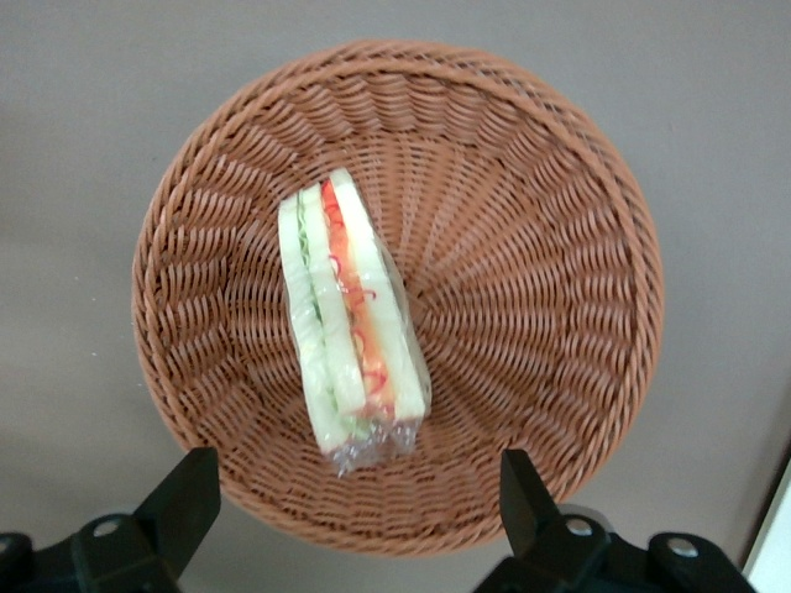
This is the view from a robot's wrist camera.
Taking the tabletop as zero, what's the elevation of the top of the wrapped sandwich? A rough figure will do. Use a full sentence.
Measured up from the tabletop, the highest point of the wrapped sandwich is at 13 centimetres.
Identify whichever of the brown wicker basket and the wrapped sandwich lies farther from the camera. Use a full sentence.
Between the brown wicker basket and the wrapped sandwich, the one lying at greater depth is the brown wicker basket.
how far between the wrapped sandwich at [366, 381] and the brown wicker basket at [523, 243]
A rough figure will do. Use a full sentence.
Between the wrapped sandwich at [366, 381] and the brown wicker basket at [523, 243], the distance is 15 centimetres.
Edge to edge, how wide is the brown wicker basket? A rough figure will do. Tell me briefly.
The brown wicker basket measures 29 centimetres across.
